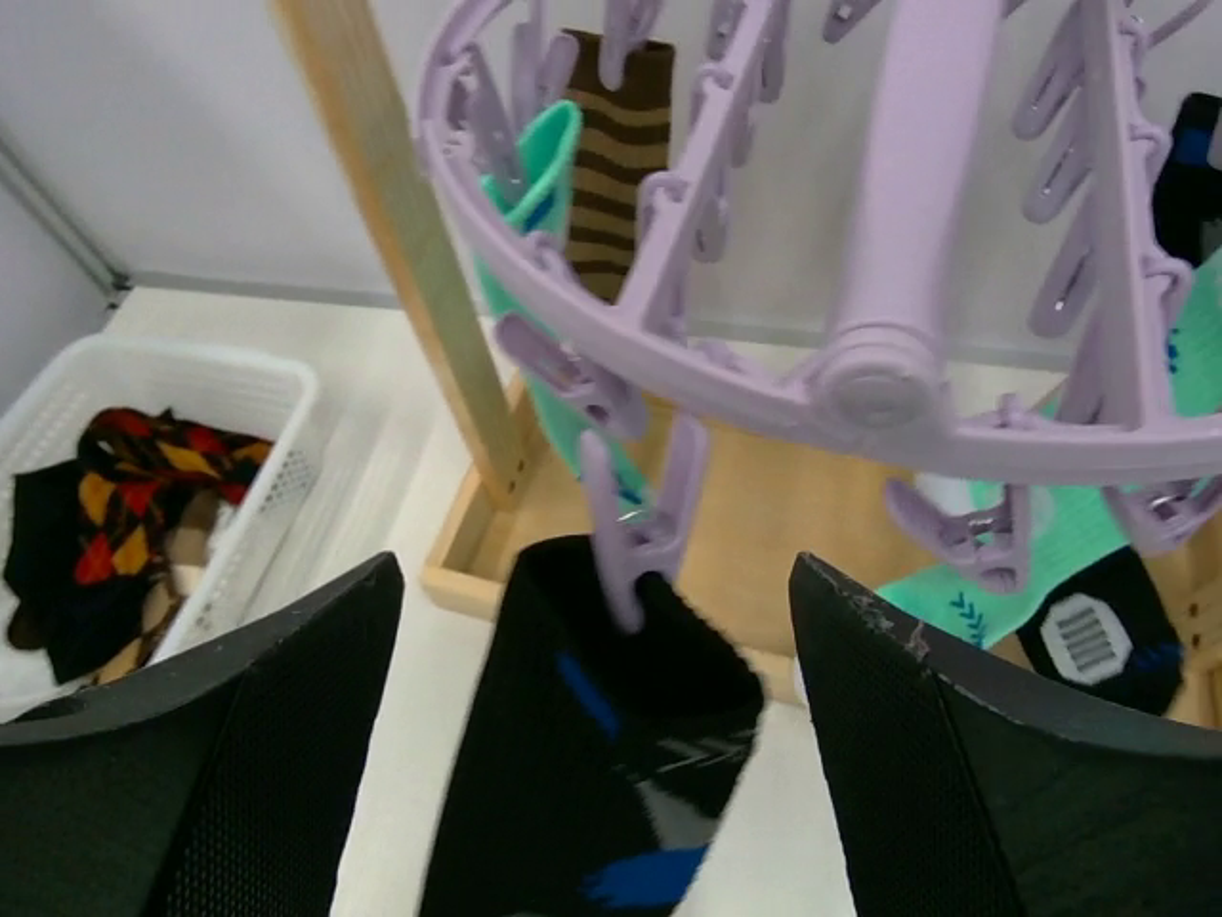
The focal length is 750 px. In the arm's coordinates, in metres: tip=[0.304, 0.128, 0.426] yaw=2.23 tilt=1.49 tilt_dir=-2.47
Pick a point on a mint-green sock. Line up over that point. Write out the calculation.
Mint-green sock: pixel (548, 138)
Where the gripper would land: (661, 858)
Error right in the image ≈ -0.025 m
Error up in the image ≈ 0.213 m
Image right, in the arm's axes = (cos(yaw), sin(yaw)) = (cos(2.23), sin(2.23)) = (-0.612, 0.790)
Image up, in the arm's axes = (-sin(yaw), cos(yaw)) = (-0.790, -0.612)
Move = error right × image right + error up × image up = -0.025 × (-0.612, 0.790) + 0.213 × (-0.790, -0.612) = (-0.153, -0.150) m
Target = tip + move = (0.304, 0.128) + (-0.153, -0.150) = (0.151, -0.022) m
Length of the move = √((-0.153)² + (-0.150)²) = 0.214 m
Lined up before the move (within 0.02 m)? 0.214 ≥ 0.02, so no
